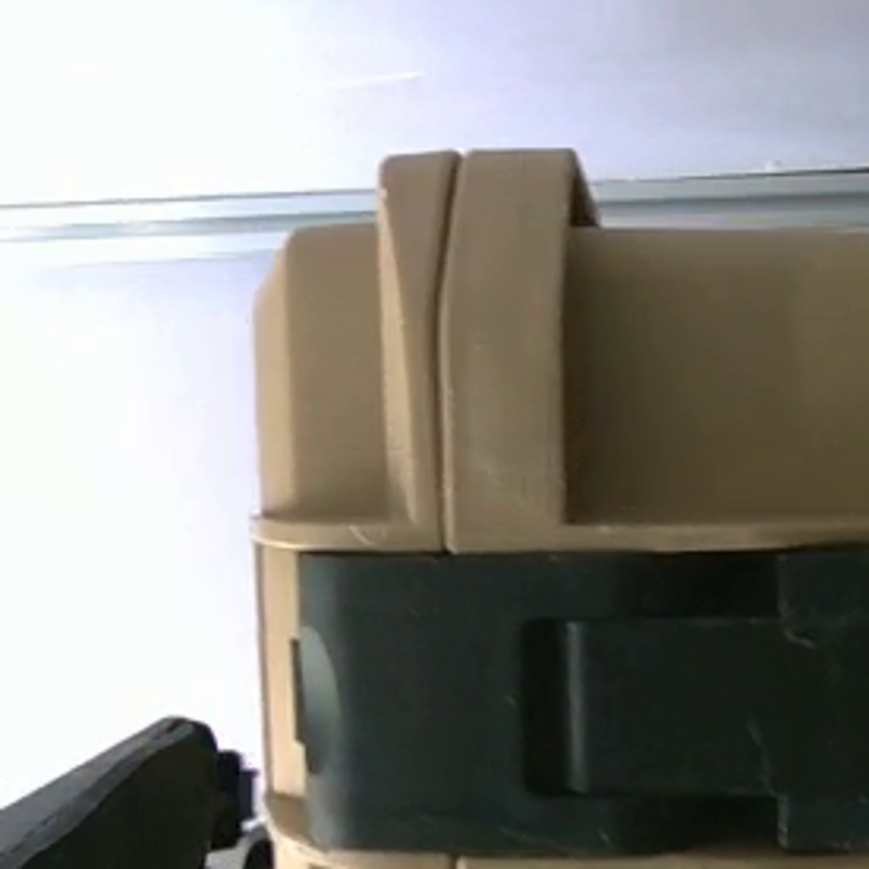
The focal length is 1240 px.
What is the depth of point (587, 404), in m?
0.215
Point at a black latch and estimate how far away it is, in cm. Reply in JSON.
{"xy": [495, 703], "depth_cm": 19.8}
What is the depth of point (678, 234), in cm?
21.9
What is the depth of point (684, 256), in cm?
21.7
